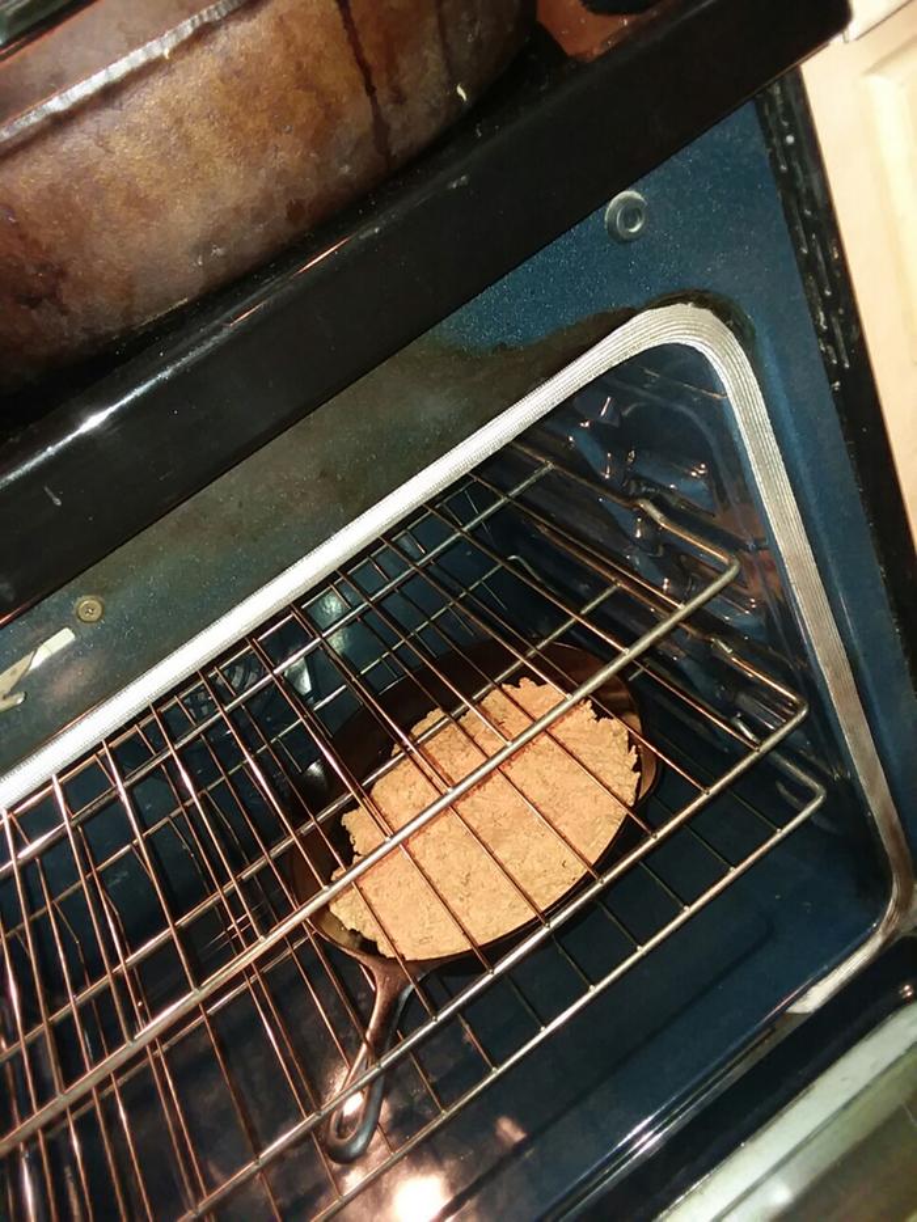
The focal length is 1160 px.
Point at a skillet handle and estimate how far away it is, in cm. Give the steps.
Position in the image: (370, 1099)
Edge pixels: (339, 1162), (398, 971)
Span in pixels = sqrt((398 - 339)^2 + (1162 - 971)^2) = 200 px
Physical span ≈ 11.0 cm
Distance = focal length * physical span / span in pixels = 1160 * 11.0 / 200 = 63.8 cm
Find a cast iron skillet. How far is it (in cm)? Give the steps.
Position in the image: (370, 756)
Edge pixels: (322, 1141), (503, 650)
Span in pixels = sqrt((503 - 322)^2 + (1141 - 650)^2) = 523 px
Physical span ≈ 33.6 cm
Distance = focal length * physical span / span in pixels = 1160 * 33.6 / 523 = 74.5 cm
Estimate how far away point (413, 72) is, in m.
0.400
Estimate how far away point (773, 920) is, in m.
0.668
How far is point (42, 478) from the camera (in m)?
0.389
